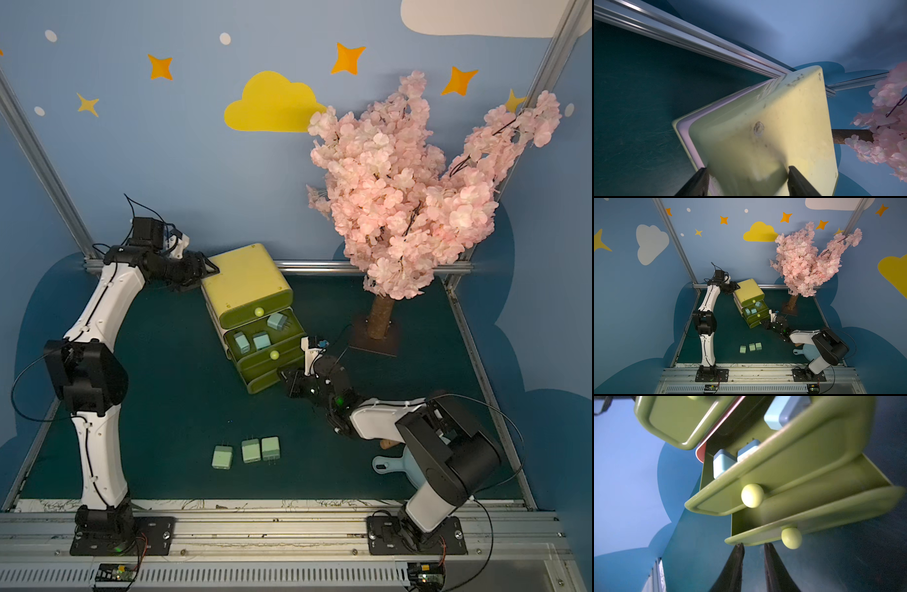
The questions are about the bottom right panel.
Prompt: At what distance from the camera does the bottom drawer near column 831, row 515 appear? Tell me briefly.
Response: Roughly 4.0 inches from the viewpoint.

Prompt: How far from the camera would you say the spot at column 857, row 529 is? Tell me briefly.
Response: The camera is 4.9 inches from the spot at column 857, row 529.

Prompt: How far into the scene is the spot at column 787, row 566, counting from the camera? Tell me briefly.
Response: 6.2 inches.

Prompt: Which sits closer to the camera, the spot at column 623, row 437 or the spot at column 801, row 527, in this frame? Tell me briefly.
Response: The nearer one is the spot at column 801, row 527.

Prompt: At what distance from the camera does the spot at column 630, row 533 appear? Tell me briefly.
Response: The spot at column 630, row 533 sits about 19.4 inches away.

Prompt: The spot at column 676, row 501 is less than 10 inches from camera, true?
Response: no

